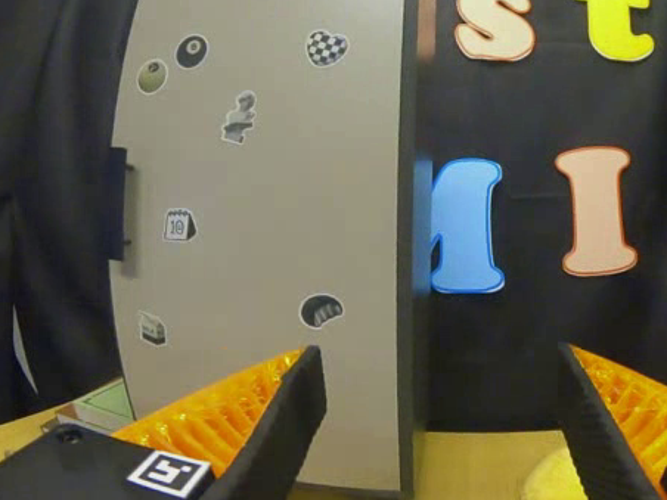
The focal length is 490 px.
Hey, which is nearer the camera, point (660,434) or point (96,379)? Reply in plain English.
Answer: Of point (96,379) and point (660,434), the one nearer the lens is point (660,434).
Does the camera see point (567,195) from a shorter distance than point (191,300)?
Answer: no
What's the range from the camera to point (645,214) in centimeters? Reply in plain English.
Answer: Seen from the camera, point (645,214) lies at a depth of 91.3 centimetres.
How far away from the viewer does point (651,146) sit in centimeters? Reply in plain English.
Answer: Point (651,146) is at a depth of 88.6 centimetres.
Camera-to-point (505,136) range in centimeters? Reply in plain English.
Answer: The image puts point (505,136) at a depth of 98.9 centimetres.
